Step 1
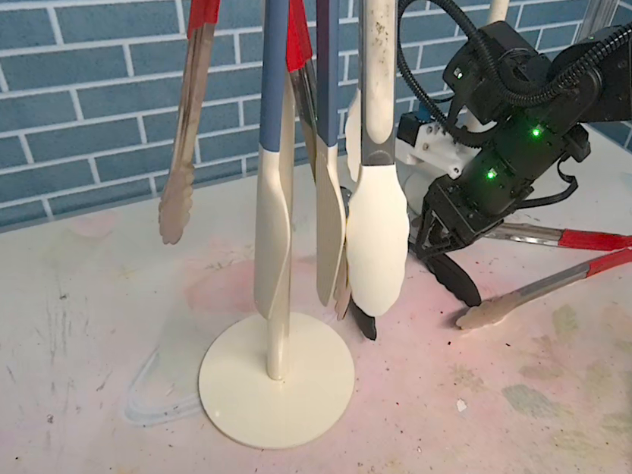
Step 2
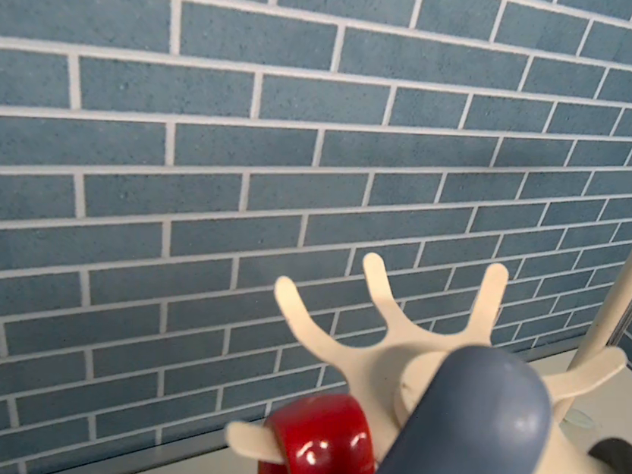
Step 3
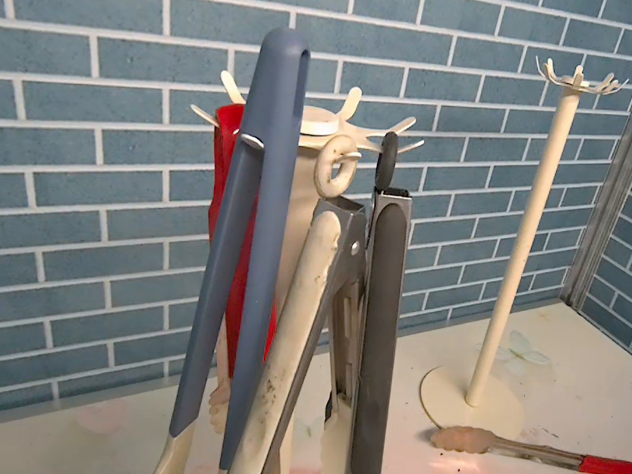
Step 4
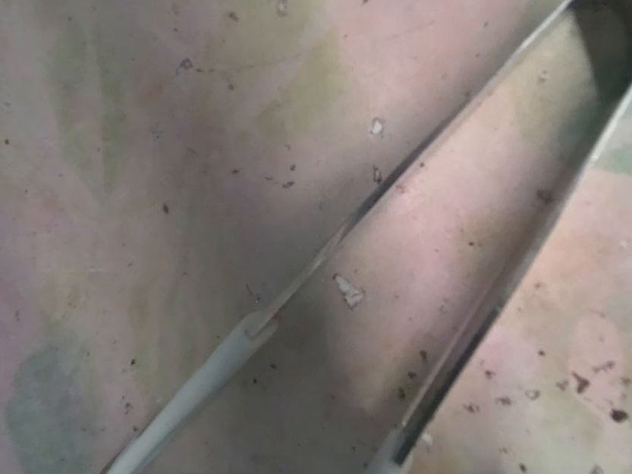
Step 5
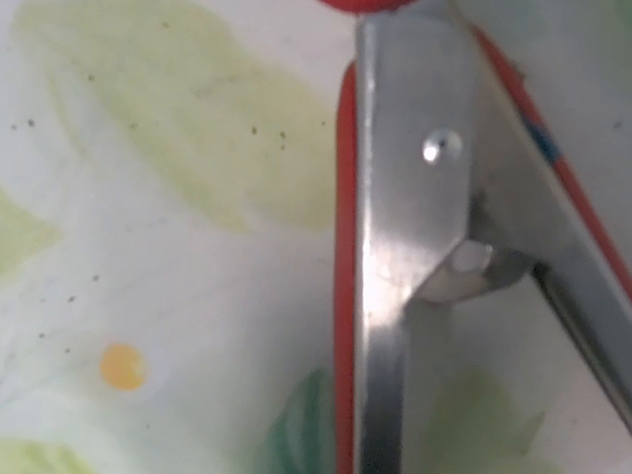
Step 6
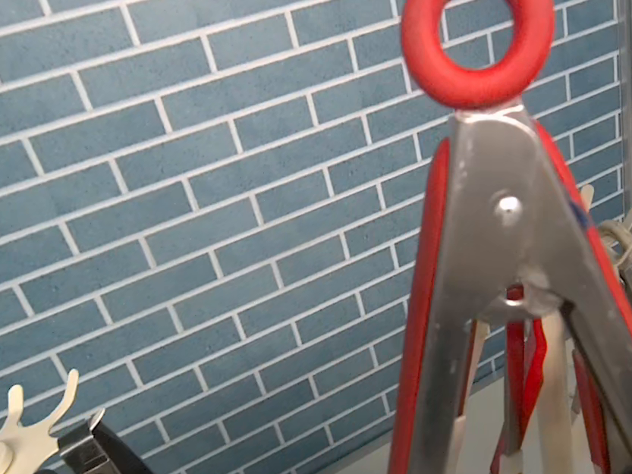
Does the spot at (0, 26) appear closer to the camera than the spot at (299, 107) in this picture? Yes.
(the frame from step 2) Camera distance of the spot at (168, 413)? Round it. I'd estimate 22 inches.
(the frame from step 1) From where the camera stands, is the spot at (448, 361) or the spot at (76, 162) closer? The closer one is the spot at (448, 361).
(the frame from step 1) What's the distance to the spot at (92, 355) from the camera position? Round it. 19 inches, roughly.
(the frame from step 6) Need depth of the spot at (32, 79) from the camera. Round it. It's 20 inches away.
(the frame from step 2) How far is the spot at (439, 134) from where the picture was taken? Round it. It's roughly 20 inches from the lens.
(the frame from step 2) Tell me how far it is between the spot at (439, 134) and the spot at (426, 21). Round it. 4 inches
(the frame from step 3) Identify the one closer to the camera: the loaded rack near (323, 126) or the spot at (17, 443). The loaded rack near (323, 126) is nearer the lens.
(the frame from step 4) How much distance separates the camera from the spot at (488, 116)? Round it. That's 3 inches.
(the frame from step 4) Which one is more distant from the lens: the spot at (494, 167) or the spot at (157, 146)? Looks like the spot at (157, 146).
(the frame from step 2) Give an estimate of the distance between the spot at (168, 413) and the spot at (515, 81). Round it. ~19 inches
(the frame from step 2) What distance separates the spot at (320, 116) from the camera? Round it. Estimated at 17 inches.
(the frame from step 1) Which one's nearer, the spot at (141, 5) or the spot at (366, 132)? The spot at (366, 132) is closest.
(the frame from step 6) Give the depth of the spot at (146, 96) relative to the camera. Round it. 21 inches.
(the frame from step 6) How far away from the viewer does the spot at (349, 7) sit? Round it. The camera is 22 inches from the spot at (349, 7).
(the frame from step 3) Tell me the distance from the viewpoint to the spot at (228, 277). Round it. Roughly 8 inches from the viewpoint.
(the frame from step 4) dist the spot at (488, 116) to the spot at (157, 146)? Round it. Just about 3 inches.
